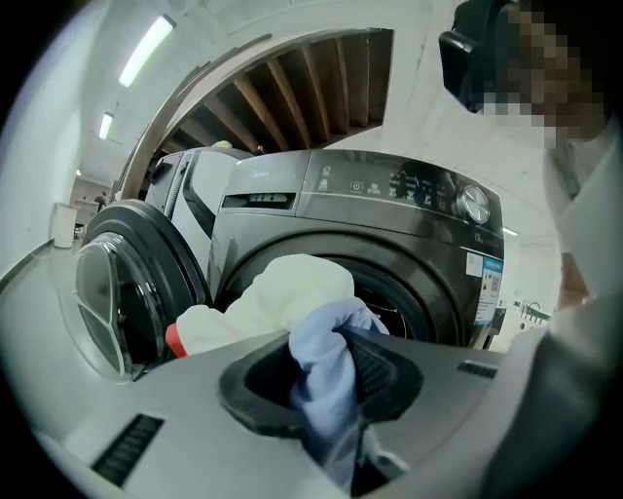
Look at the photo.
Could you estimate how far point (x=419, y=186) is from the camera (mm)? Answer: approx. 185 mm
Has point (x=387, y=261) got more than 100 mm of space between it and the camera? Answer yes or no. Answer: yes
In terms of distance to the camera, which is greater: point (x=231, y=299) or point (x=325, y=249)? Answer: point (x=231, y=299)
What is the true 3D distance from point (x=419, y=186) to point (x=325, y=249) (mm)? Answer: approx. 176 mm
